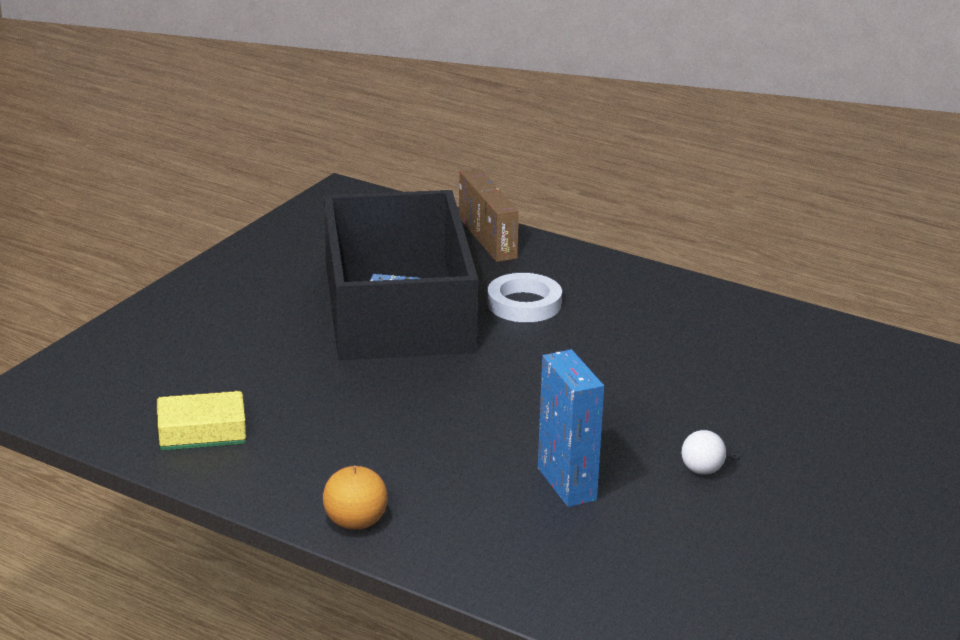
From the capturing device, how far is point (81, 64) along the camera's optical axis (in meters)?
5.943

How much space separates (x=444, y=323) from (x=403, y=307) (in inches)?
2.58

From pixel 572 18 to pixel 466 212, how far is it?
3.218 meters

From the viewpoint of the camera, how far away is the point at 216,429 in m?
2.188

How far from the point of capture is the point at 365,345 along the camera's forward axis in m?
2.391

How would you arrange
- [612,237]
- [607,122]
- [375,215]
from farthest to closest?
1. [607,122]
2. [612,237]
3. [375,215]

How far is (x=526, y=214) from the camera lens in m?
4.948

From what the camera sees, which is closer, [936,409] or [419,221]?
[936,409]

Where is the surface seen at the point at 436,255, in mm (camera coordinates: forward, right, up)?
(2662, -69, 102)

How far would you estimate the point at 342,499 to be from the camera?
2008mm

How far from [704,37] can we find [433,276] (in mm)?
3387

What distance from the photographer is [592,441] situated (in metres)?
2.061

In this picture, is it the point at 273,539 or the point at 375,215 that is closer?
the point at 273,539

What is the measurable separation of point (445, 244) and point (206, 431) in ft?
2.006

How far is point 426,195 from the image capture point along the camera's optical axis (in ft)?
8.556

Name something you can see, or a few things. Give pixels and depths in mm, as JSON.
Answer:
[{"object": "sponge", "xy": [201, 420], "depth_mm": 2184}, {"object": "ball", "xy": [703, 452], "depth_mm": 2130}]

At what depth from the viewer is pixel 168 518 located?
3.610 metres

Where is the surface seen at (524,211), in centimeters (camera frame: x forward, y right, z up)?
(496.6, 13.2, 32.1)
